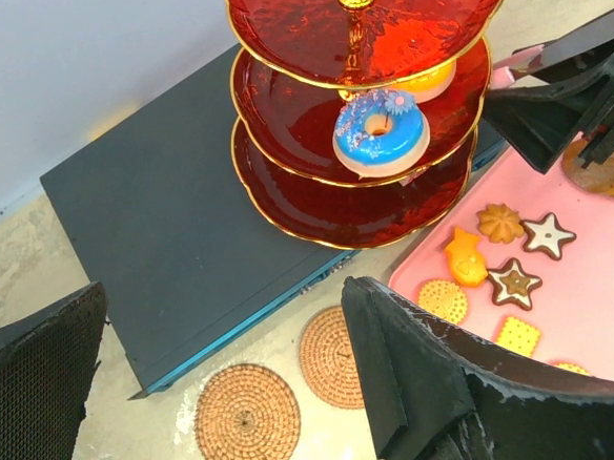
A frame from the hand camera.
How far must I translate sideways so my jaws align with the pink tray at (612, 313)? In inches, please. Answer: right by 13.6 inches
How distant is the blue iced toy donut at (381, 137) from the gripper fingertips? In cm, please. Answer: 21.3 centimetres
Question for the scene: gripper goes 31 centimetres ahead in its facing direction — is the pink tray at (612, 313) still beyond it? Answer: no
